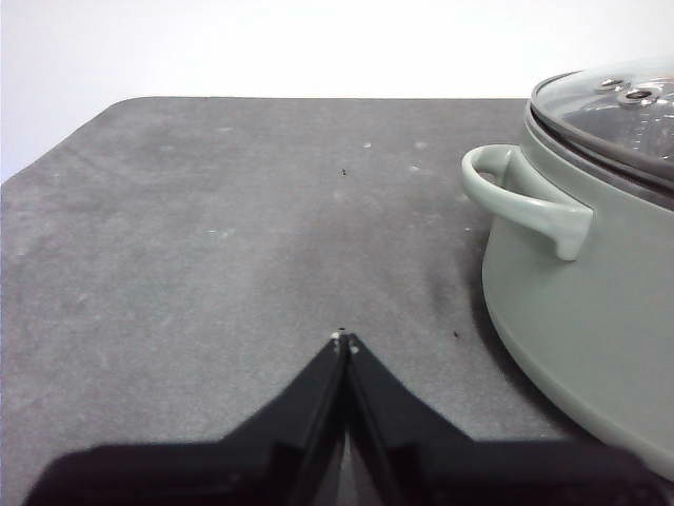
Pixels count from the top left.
Which is farther from the spot the photo was taken from, the pot at <590, 317> or pixel <402, 180>? Pixel <402, 180>.
Looking at this photo, what's the depth of pixel <304, 53>? Measure in cm. Maybe 71 cm.
Is distance camera to pixel <489, 72> smaller than 200 cm? yes
Compare the depth of pixel <122, 347> and pixel <38, 203>. Which is farther? Pixel <38, 203> is more distant.
In the actual world, pixel <402, 180> is how far from the pot at <590, 317>? Measure in cm. 31 cm
